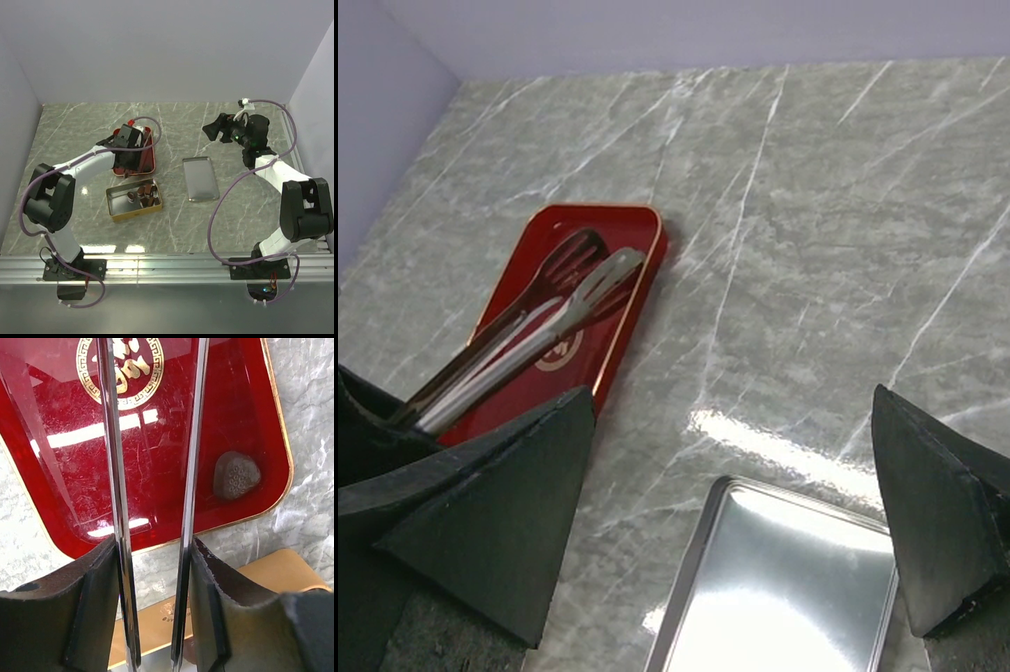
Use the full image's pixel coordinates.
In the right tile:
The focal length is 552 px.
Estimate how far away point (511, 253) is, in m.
0.539
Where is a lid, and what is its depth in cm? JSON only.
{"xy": [780, 589], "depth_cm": 30.0}
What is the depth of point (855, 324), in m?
0.343
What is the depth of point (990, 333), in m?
0.304
